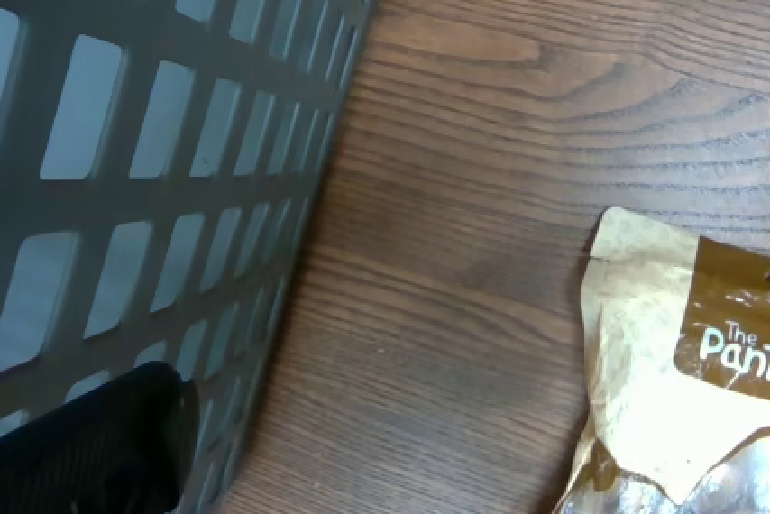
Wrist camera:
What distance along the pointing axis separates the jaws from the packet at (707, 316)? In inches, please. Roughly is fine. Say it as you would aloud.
Five inches.
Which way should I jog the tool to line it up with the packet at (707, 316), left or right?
Right.
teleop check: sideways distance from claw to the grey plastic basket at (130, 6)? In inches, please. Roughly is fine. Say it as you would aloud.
Left by three inches.
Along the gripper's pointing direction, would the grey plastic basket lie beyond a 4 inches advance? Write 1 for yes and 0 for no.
0
